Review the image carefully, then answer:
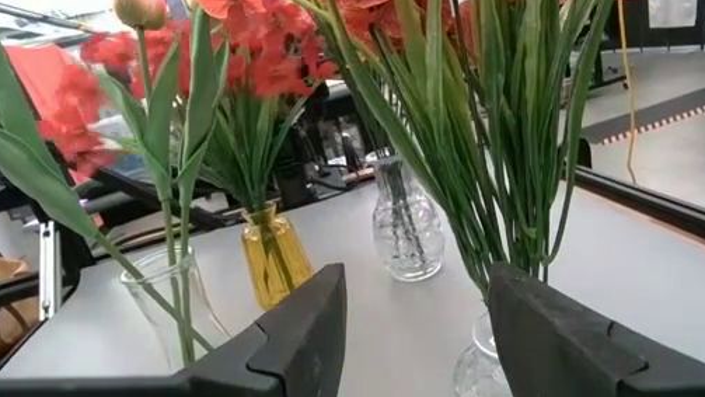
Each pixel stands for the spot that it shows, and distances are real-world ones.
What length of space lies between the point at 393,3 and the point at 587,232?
1.264 feet

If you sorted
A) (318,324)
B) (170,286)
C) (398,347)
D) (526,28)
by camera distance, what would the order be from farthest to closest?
(398,347) → (170,286) → (526,28) → (318,324)

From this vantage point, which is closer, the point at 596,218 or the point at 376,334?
the point at 376,334

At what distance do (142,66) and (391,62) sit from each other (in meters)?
0.19

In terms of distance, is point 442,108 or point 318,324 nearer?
point 318,324

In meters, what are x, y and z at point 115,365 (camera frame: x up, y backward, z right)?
(-0.170, -0.467, -0.240)

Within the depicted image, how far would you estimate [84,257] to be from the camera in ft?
2.43

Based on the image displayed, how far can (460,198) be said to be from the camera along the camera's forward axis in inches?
7.53

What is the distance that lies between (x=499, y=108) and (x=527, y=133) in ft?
0.05

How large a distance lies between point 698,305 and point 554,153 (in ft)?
0.80

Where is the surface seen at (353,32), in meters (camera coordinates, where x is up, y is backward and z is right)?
(0.065, -0.180, 0.001)

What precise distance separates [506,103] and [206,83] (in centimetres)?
16.1

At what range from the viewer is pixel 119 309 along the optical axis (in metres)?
0.59

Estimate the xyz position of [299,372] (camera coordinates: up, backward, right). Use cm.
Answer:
(-2.5, -6.5, -0.8)

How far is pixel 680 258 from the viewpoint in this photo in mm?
381

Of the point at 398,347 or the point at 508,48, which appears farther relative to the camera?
the point at 398,347

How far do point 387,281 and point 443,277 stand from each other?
61 mm

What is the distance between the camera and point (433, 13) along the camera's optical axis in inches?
6.82

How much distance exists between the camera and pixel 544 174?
0.19 m

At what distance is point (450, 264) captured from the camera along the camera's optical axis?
1.561 feet

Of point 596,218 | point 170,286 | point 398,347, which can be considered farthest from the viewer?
point 596,218

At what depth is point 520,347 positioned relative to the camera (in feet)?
0.27

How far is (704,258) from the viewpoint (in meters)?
0.37
